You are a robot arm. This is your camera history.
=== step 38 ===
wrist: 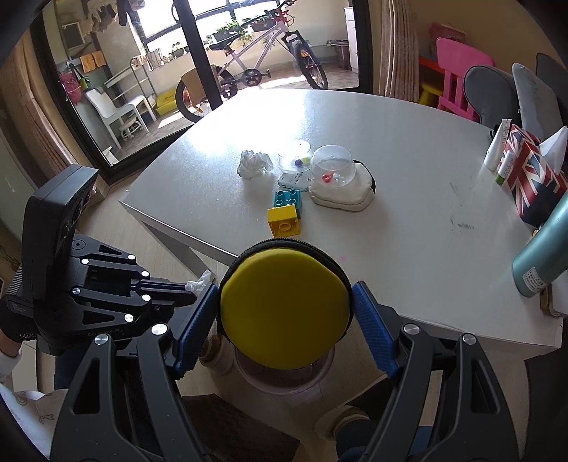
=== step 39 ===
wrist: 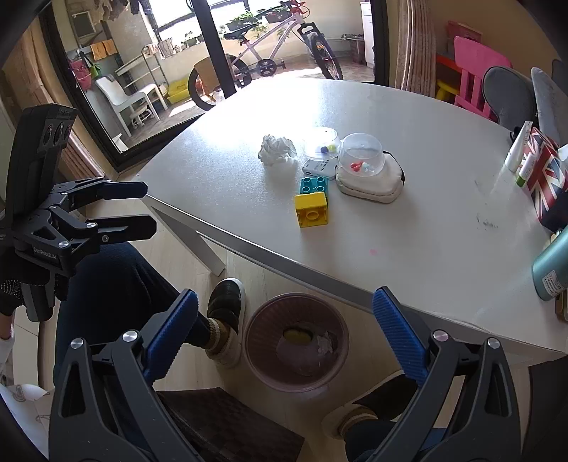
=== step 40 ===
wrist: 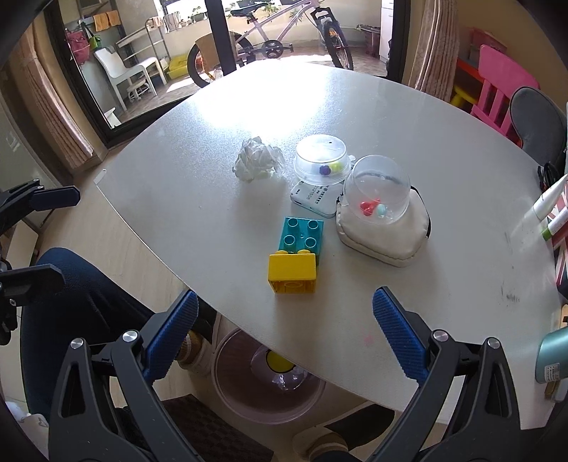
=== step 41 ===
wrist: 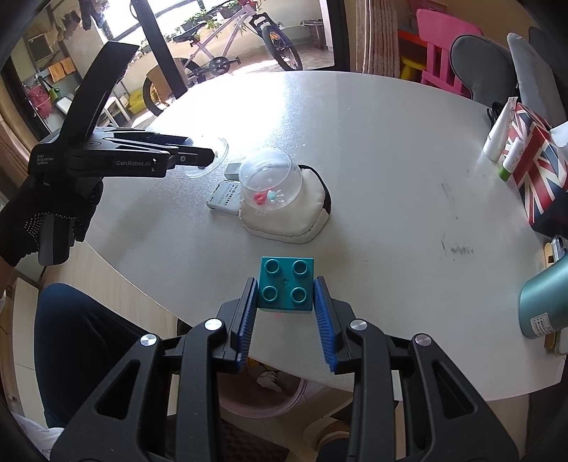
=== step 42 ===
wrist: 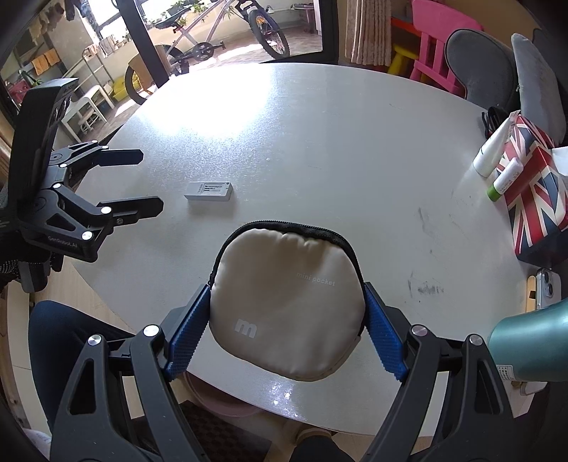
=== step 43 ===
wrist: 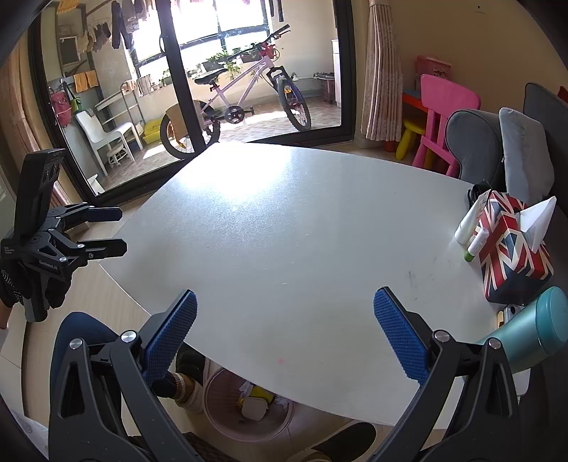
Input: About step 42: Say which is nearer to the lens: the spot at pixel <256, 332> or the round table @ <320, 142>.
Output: Should be the spot at pixel <256, 332>.
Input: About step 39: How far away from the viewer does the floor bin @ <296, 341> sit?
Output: Somewhere near 547 millimetres.
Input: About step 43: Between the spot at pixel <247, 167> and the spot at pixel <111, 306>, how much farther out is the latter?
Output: Roughly 245 millimetres.
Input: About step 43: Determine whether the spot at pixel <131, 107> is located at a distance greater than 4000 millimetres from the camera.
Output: no
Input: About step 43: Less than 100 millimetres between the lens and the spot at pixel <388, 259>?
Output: no
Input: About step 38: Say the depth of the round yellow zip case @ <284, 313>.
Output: It's about 107 millimetres away.
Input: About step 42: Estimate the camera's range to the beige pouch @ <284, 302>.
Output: Close to 101 millimetres.
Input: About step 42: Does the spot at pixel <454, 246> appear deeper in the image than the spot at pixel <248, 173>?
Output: no
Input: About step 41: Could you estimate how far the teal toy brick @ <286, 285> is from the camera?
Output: Approximately 119 millimetres.
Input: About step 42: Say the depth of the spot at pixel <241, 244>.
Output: Its depth is about 112 millimetres.
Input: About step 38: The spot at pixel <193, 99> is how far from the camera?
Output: I'd say 1360 millimetres.
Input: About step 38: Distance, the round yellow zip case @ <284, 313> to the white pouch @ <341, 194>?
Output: Somewhere around 188 millimetres.
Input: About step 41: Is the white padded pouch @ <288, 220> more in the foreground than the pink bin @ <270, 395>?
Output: yes
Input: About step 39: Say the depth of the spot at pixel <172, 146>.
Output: Approximately 433 millimetres.
